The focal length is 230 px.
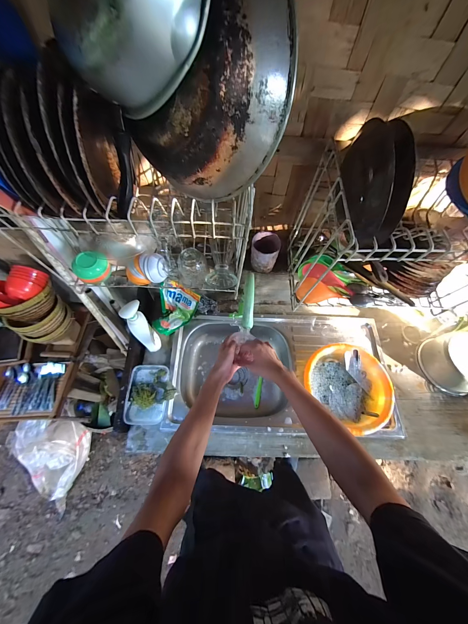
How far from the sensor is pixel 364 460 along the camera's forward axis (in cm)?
36.9

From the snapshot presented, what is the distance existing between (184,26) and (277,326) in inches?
29.79

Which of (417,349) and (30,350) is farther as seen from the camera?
(30,350)

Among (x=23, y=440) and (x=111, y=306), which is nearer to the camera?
(x=111, y=306)

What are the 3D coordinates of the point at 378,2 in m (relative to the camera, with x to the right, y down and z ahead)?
(0.202, -0.432, 0.322)

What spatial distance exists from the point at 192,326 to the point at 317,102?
0.695 meters

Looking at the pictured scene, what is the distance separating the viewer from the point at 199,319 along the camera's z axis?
883 millimetres

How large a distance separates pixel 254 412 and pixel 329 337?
15.30 inches

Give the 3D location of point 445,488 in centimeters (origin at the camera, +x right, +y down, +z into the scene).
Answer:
(124.0, 103.3, 135.3)

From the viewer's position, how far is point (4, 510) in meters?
1.334

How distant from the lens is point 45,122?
27.1cm

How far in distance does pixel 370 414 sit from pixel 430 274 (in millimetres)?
416

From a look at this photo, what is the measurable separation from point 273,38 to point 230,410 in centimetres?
89.4

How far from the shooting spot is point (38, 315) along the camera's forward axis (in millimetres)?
839

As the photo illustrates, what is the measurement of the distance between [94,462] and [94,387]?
1.759 feet

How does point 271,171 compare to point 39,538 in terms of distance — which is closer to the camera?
point 271,171

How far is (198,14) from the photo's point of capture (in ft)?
0.718

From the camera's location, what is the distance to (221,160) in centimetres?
30.5

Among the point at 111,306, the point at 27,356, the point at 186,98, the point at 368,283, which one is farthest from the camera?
the point at 27,356

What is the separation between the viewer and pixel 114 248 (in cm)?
56.8

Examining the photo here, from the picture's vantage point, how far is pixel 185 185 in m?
0.362

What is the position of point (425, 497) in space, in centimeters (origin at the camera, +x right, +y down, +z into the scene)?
(111.4, 107.9, 134.4)

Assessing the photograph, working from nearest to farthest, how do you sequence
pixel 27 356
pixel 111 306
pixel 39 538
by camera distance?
pixel 111 306
pixel 27 356
pixel 39 538
